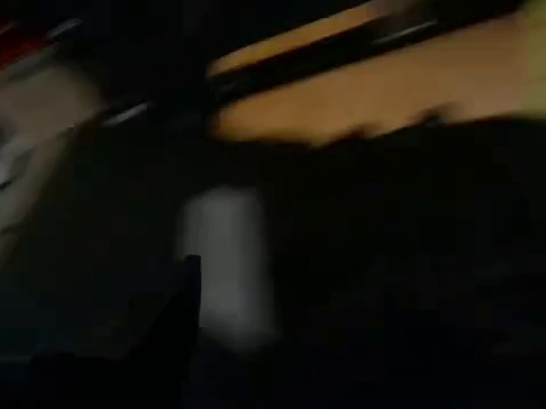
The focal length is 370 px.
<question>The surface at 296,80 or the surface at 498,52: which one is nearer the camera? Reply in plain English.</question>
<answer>The surface at 498,52 sits closer.</answer>
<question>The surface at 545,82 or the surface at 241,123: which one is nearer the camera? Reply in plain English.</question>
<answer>The surface at 545,82 sits closer.</answer>
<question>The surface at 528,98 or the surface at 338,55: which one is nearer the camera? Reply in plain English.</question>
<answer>The surface at 528,98 sits closer.</answer>
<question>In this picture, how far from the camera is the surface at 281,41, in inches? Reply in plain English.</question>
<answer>Approximately 27.6 inches.</answer>
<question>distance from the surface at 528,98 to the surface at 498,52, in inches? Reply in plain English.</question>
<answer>Close to 3.9 inches.</answer>
